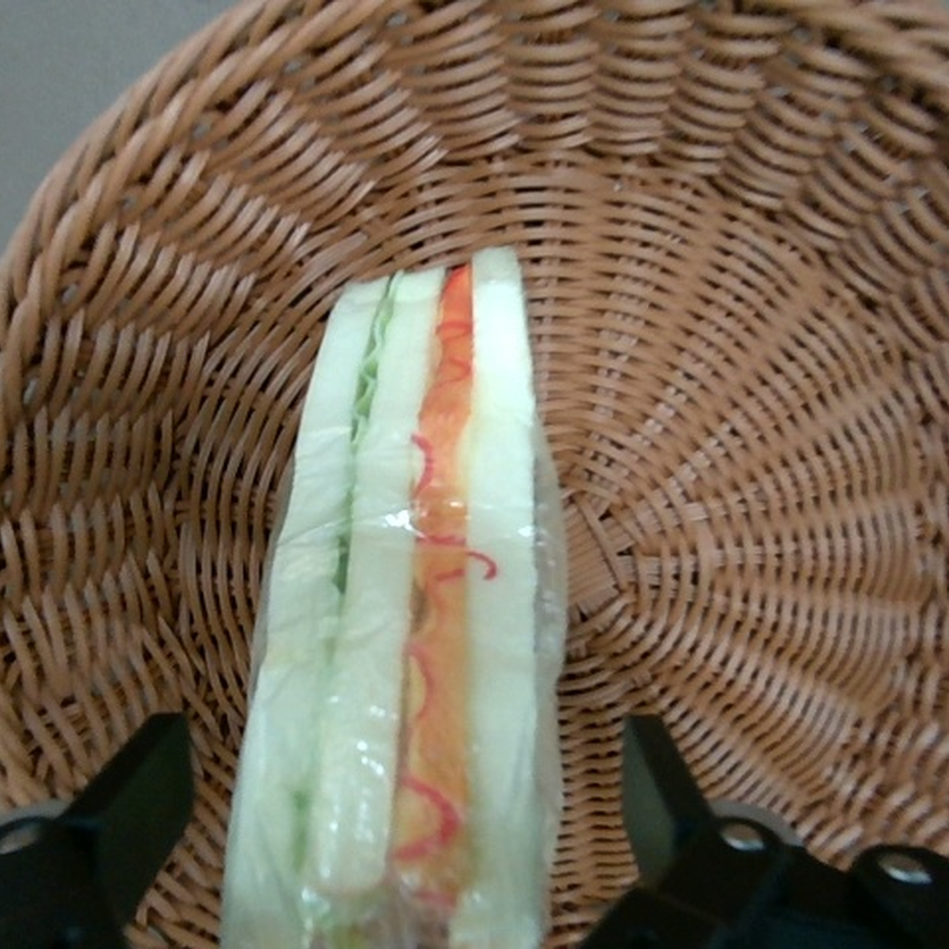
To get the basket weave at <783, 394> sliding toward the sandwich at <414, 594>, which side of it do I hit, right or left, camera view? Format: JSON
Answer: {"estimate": "right"}
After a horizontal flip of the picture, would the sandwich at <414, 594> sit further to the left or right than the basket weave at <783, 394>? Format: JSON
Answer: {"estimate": "right"}
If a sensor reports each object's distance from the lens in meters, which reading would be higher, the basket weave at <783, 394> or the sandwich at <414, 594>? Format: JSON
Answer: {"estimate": "the basket weave"}
